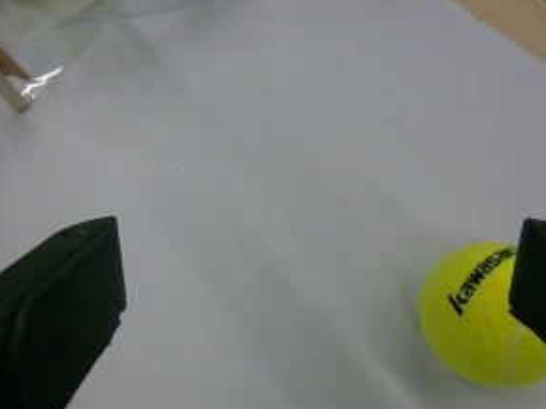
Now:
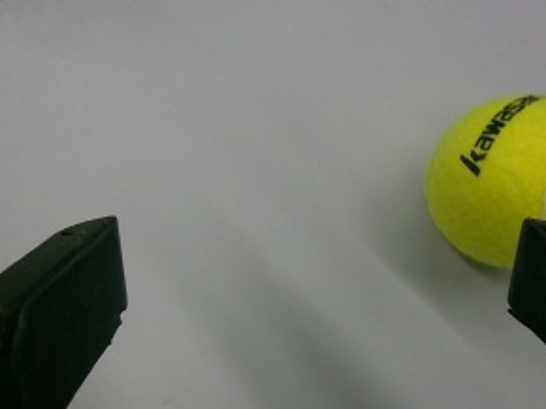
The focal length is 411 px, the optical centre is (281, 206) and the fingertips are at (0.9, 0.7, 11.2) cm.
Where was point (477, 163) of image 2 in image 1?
[460, 305]
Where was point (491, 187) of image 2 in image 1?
[470, 328]
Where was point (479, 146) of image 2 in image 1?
[463, 291]
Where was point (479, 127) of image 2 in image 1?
[464, 272]
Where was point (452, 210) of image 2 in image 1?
[440, 337]
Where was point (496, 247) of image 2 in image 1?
[473, 373]
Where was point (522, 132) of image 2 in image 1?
[496, 287]
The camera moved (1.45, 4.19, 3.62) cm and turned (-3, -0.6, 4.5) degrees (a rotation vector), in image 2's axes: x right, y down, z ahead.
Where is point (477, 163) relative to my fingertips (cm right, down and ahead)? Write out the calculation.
In image 1: (460, 305)
Lens distortion: small
Corrected for the turn = (460, 305) rotated by (3, 0.6, -4.5) degrees = (470, 269)
Disparity in y = 269 - 163 = 106 px
Pixels from centre = 269 - 206 = 63 px
Depth = (focal length × move down - pixels from centre × move ahead) / disparity = (411 × 4.19 - 63 × 3.62) / 106 = (1722.09 - 228.06) / 106 = 1494.03 / 106 = 14.1 cm
Right of the camera = (x - centre x) × depth / focal length = (477 - 281) × 14.1 / 411 = 6.7 cm
Down from the camera = (y - centre y) × depth / focal length = (163 - 206) × 14.1 / 411 = -1.5 cm
Offset = (right, down, depth) - fingertips = (6.7, -1.5, 14.1) - (0.9, 0.7, 11.2) = (5.8, -2.2, 2.9) cm
Would the fingertips close on that exact spot? no
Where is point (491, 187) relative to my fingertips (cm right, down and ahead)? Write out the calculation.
In image 1: (470, 328)
Lens distortion: small
Corrected for the turn = (470, 328) rotated by (3, 0.6, -4.5) degrees = (481, 290)
Disparity in y = 290 - 187 = 103 px
Pixels from centre = 290 - 206 = 84 px
Depth = (focal length × move down - pixels from centre × move ahead) / disparity = (411 × 4.19 - 84 × 3.62) / 103 = (1722.09 - 304.08) / 103 = 1418.01 / 103 = 13.8 cm
Right of the camera = (x - centre x) × depth / focal length = (491 - 281) × 13.8 / 411 = 7.1 cm
Down from the camera = (y - centre y) × depth / focal length = (187 - 206) × 13.8 / 411 = -0.6 cm
Offset = (right, down, depth) - fingertips = (7.1, -0.6, 13.8) - (0.9, 0.7, 11.2) = (6.2, -1.3, 2.6) cm
Would the fingertips close on that exact spot? no
